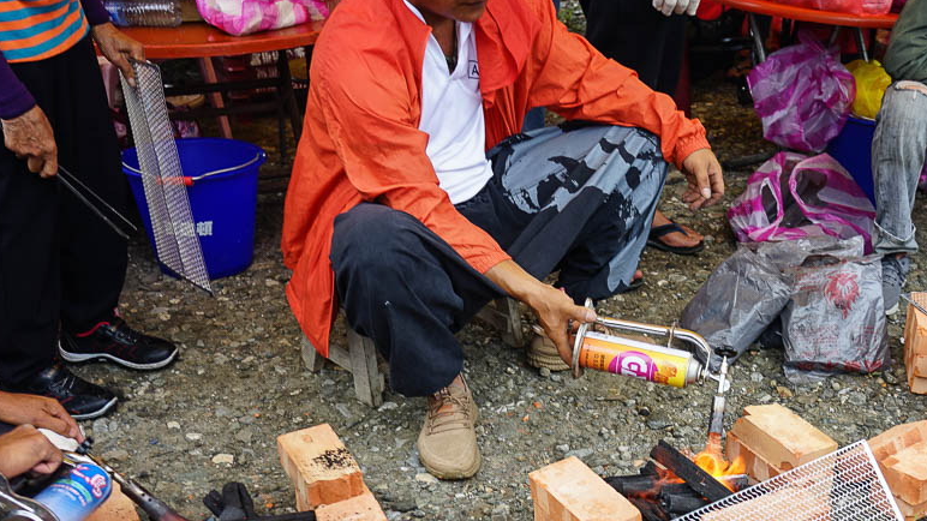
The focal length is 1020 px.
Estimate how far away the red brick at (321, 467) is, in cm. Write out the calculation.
Endpoints: (310, 427), (332, 503)
Actual size ≈ 22.5 cm
Size in pixels = sqrt((332 - 310)^2 + (503 - 427)^2) = 79 px
Depth = focal length * actual size / size in pixels = 1020 * 22.5 / 79 = 290.5 cm
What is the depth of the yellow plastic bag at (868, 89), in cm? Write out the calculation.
Endpoints: (871, 60), (871, 119)
Actual size ≈ 30.3 cm
Size in pixels = 119 - 60 = 59 px
Depth = focal length * actual size / size in pixels = 1020 * 30.3 / 59 = 523.8 cm
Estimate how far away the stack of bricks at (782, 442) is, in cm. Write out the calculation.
Endpoints: (727, 444), (838, 444)
Actual size ≈ 34.0 cm
Size in pixels = 838 - 727 = 111 px
Depth = focal length * actual size / size in pixels = 1020 * 34.0 / 111 = 312.4 cm
